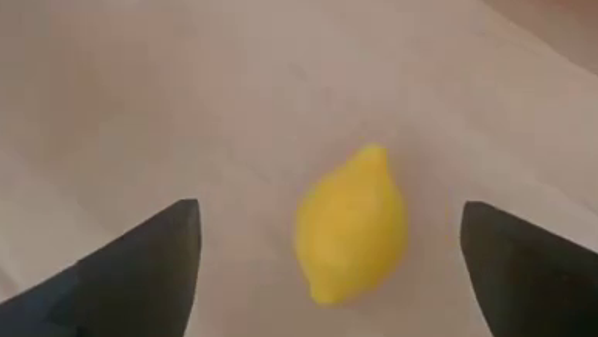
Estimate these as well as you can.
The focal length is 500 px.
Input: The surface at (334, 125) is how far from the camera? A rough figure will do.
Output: 23 centimetres.
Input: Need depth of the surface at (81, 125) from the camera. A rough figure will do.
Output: 24 centimetres.
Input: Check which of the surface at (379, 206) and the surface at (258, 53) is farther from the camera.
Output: The surface at (258, 53).
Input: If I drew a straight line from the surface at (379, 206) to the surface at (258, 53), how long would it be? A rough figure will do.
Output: 10 centimetres.
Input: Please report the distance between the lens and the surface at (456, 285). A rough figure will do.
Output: 21 centimetres.
